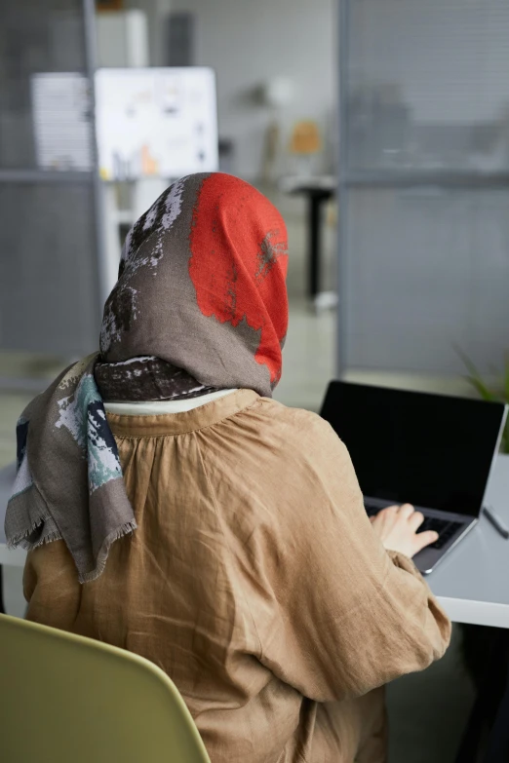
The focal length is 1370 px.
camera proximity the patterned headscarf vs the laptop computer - The patterned headscarf
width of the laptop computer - 0.33 metres
